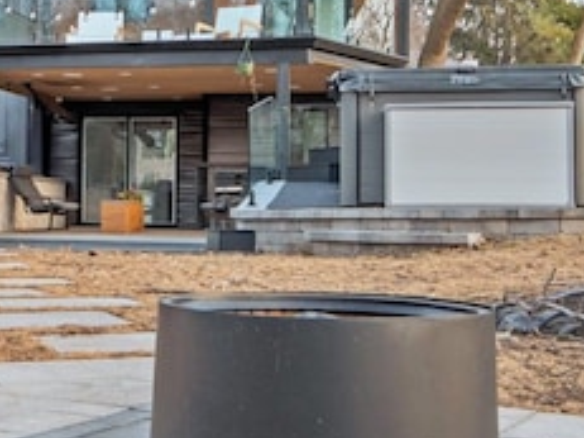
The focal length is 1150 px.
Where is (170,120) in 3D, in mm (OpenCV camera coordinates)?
(-2305, -1878, 21782)

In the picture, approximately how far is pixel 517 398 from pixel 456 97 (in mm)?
8628

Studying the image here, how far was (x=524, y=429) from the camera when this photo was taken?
4639 mm

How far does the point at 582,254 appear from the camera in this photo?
38.4 ft

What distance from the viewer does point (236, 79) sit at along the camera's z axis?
1925 cm

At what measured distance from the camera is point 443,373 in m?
2.89

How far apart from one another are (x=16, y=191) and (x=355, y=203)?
6773mm

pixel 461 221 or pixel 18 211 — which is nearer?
pixel 461 221

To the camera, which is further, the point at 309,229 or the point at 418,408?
the point at 309,229

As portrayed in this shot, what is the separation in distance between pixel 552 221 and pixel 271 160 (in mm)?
4221

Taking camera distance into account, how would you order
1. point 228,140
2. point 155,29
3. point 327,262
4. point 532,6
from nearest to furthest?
point 327,262 → point 155,29 → point 228,140 → point 532,6

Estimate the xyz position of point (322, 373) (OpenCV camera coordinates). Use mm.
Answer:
(67, 363, 2768)

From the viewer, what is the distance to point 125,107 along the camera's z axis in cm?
2175

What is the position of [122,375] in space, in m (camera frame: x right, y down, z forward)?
(-0.81, 0.75, 5.48)

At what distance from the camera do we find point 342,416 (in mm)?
2764

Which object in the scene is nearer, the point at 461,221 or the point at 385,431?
the point at 385,431

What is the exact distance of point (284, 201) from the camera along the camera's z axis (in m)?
14.5

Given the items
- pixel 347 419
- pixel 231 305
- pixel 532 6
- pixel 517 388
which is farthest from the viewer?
pixel 532 6

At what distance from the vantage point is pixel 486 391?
3034 millimetres

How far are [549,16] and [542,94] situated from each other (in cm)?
2048

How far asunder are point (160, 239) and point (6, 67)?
3585mm

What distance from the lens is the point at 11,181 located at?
1821 centimetres

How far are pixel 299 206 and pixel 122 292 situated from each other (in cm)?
580
